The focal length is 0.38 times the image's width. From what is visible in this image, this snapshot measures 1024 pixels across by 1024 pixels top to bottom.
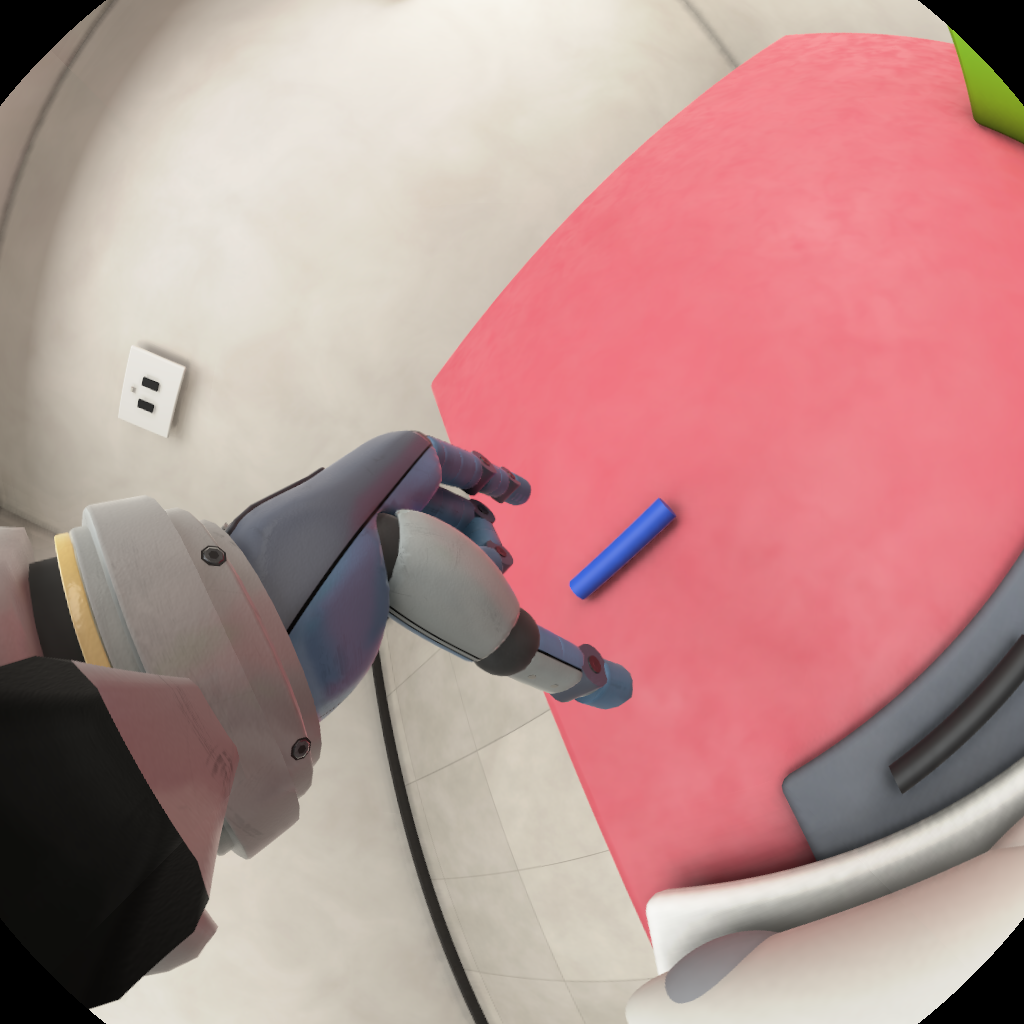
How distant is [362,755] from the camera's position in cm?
159.7

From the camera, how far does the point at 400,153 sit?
77.7 centimetres

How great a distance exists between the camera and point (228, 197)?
2.198ft

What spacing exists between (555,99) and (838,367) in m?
1.340

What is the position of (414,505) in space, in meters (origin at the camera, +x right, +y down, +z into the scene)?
(-0.025, -0.002, 0.097)

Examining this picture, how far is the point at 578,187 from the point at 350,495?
143.3cm

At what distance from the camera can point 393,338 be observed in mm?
1195

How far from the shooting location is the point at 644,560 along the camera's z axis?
0.233 metres

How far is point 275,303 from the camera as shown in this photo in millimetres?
964

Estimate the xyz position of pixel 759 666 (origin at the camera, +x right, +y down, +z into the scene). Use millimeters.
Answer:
(124, 78, 160)

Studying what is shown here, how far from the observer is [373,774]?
1552 millimetres

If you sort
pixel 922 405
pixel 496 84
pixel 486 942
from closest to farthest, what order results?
pixel 922 405
pixel 496 84
pixel 486 942

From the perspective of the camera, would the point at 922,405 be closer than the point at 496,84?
Yes

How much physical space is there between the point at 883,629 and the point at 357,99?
1.447 m

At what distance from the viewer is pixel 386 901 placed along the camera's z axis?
3.439ft

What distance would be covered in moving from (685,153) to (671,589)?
0.517 metres

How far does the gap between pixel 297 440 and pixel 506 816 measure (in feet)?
5.135

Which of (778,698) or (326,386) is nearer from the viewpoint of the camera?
(778,698)

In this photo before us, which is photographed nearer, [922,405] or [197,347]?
[922,405]

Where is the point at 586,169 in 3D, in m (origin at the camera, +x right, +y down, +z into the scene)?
(0.247, -1.137, 0.943)

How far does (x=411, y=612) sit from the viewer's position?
79 millimetres

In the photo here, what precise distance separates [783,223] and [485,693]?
1518 millimetres

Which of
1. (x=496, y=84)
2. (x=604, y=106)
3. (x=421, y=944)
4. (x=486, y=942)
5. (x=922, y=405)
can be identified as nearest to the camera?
(x=922, y=405)
